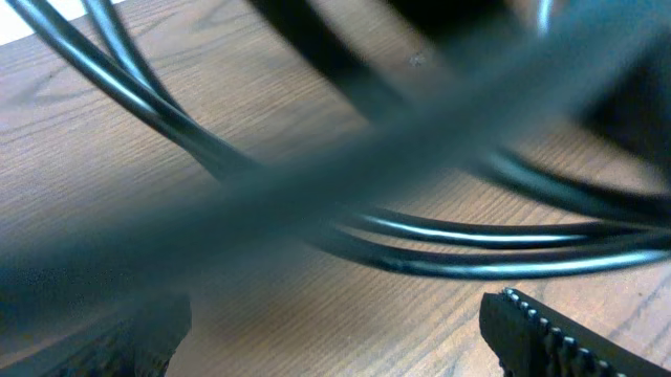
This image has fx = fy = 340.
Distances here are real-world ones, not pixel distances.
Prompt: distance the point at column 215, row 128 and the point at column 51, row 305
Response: Roughly 18.6 centimetres

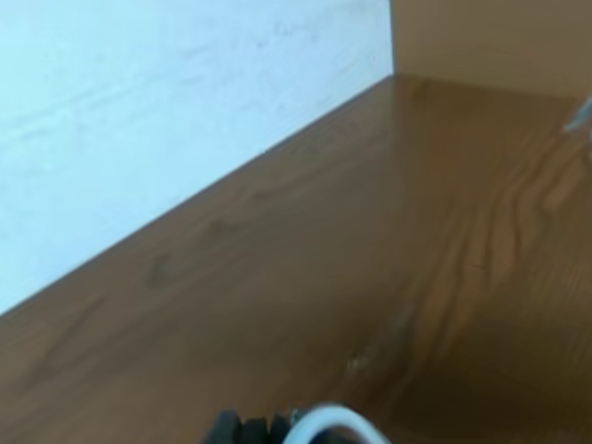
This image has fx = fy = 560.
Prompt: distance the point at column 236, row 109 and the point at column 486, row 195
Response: Roughly 29.7 centimetres

